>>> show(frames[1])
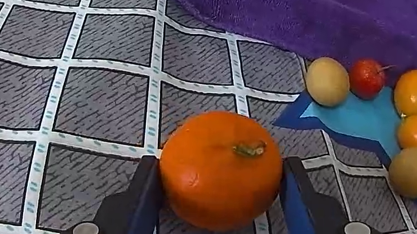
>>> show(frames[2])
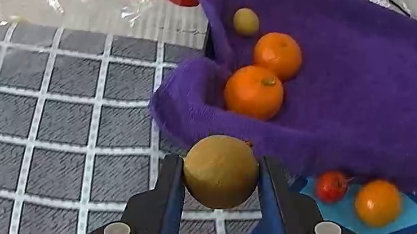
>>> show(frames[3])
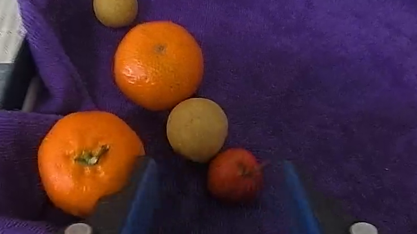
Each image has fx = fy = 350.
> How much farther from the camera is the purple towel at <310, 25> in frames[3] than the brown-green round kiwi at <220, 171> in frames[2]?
113 mm
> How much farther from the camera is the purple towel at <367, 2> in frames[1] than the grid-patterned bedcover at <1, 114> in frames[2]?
68 mm
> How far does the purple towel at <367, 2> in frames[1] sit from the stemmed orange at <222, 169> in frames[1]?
237 mm
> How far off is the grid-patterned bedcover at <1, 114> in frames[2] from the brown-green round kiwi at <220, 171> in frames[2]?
185 mm
